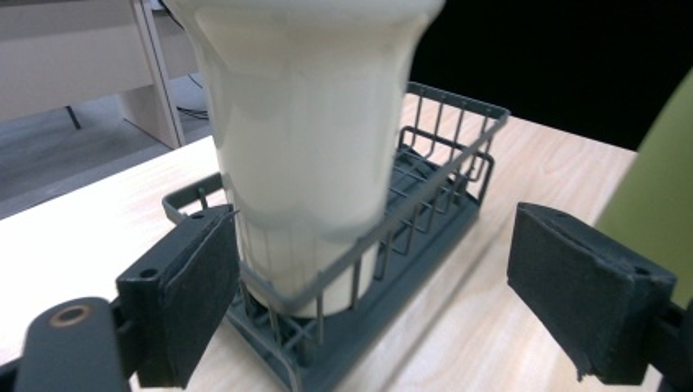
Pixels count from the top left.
The cup near 306,115 lies at a distance from the point at 272,242 of about 6.1 centimetres.
Relative to the camera, the point at 429,268 sits at a depth of 26.2 centimetres.
The camera sees the cup near 306,115 at a depth of 12.0 centimetres.
The point at 397,62 lies at roughly 12.4 centimetres from the camera.
The point at 397,62 and the point at 429,268 are 17.6 centimetres apart.
The direct distance between the point at 110,262 and the point at 108,270 works out to 0.9 centimetres.
